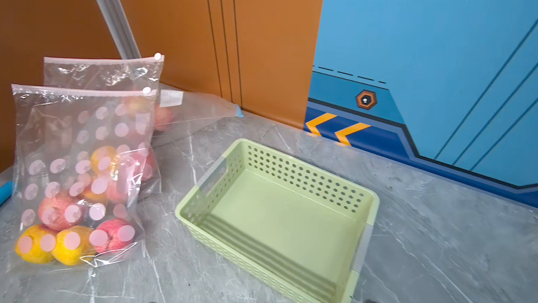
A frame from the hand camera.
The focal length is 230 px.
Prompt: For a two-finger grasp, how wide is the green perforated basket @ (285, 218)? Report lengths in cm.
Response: 29.8

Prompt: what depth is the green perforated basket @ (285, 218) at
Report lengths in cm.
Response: 47.1

